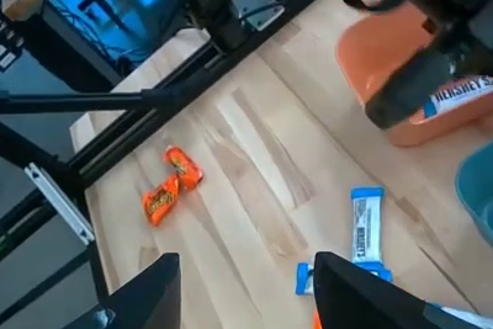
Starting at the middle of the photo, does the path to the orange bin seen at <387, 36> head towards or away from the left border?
Away from.
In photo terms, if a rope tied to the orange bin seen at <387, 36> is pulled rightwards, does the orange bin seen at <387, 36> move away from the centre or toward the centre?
Away from the centre.
